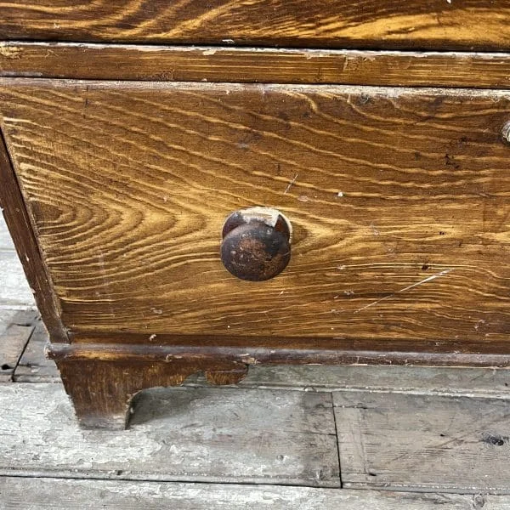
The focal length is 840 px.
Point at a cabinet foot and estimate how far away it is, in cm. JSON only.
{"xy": [127, 380], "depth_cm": 70.8}
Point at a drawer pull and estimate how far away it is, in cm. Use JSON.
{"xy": [256, 243], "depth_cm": 58.6}
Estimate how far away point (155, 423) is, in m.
0.74
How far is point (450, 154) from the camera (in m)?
0.57
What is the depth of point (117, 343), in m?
0.68
